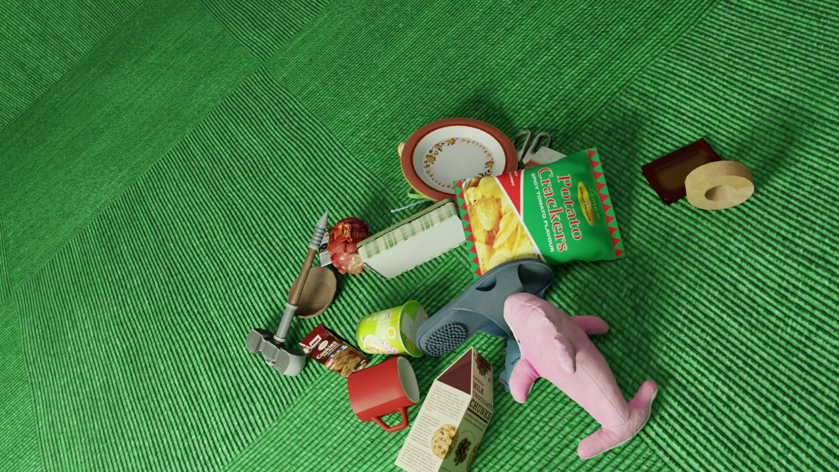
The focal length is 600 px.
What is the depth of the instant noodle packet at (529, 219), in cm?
102.9
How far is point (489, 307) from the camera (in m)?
0.949
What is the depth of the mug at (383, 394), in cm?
101.7
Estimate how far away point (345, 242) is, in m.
1.159
